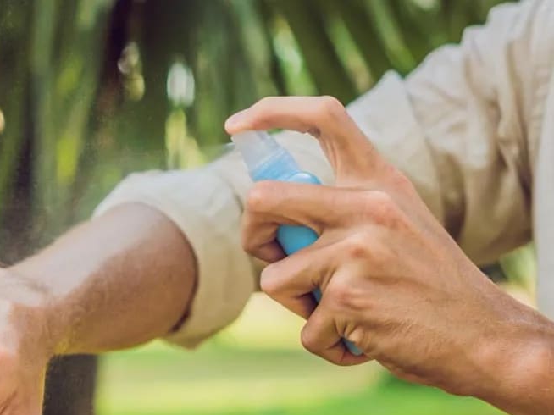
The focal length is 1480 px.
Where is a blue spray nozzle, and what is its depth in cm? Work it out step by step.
Location: (280, 170)
Endpoints: (255, 131), (353, 353)
Apparent span = sqrt((353 - 255)**2 + (353 - 131)**2) = 243 px
Actual span ~ 11.5 cm
Distance = focal length * actual span / apparent span = 1480 * 11.5 / 243 = 70.0 cm
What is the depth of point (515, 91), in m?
0.906
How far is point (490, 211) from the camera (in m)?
0.944
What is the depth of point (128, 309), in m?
0.823
